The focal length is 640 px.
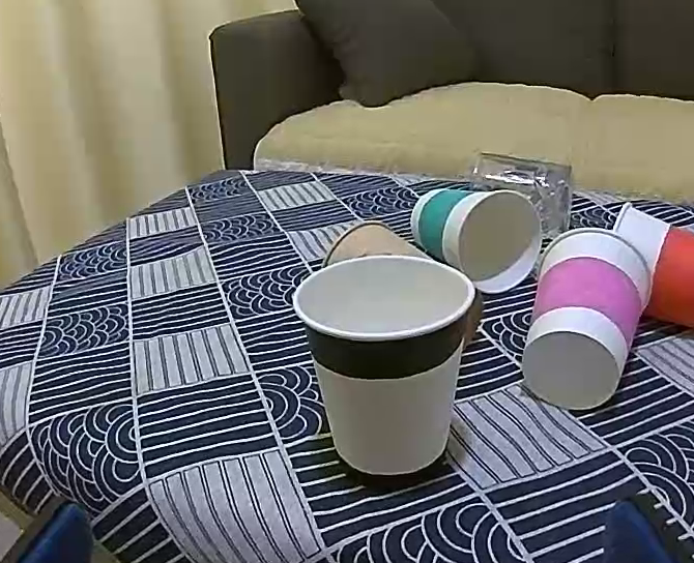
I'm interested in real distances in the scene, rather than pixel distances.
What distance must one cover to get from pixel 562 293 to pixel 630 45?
3.918 ft

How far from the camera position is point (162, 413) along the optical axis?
0.350m

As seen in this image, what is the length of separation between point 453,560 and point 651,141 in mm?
905

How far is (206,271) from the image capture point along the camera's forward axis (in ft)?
1.757

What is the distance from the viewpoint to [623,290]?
12.93 inches

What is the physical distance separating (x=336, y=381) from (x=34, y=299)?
37.7cm

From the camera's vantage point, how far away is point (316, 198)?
2.259 feet

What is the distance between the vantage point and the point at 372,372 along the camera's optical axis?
0.818 ft

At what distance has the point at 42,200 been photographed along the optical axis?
3.529ft

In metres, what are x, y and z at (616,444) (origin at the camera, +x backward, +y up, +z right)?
(-0.291, -0.080, 0.136)

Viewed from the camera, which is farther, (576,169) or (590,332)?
(576,169)

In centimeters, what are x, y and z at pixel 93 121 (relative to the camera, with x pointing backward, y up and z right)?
(-114.7, 31.8, -49.0)

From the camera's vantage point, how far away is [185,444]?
0.325 m

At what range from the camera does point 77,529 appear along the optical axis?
9.7 cm

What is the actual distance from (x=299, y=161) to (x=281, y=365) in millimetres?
771

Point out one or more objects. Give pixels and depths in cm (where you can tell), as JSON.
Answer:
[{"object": "pink-banded cup", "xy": [589, 316], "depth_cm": 30.8}, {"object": "clear glass", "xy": [522, 181]}, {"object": "red-banded cup", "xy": [688, 279], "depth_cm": 35.8}, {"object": "dark grey sofa", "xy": [589, 47], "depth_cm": 129.4}]

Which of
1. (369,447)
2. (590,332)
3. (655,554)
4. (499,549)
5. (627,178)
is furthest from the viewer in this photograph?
(627,178)

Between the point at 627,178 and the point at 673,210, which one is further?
the point at 627,178
